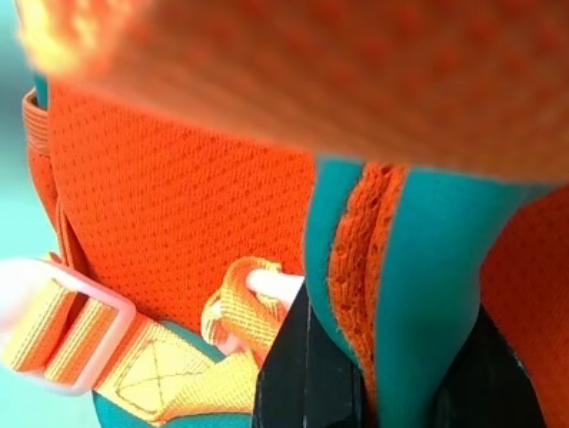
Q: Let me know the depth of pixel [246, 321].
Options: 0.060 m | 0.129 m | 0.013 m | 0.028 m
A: 0.129 m
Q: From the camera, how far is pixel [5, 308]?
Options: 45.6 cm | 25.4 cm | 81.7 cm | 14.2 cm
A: 14.2 cm
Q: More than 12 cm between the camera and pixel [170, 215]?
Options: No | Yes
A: Yes
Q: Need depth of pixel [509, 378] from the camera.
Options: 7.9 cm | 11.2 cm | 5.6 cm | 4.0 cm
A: 7.9 cm
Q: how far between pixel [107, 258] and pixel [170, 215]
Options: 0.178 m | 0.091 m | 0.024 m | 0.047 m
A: 0.024 m
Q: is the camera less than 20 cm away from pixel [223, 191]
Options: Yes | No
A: Yes
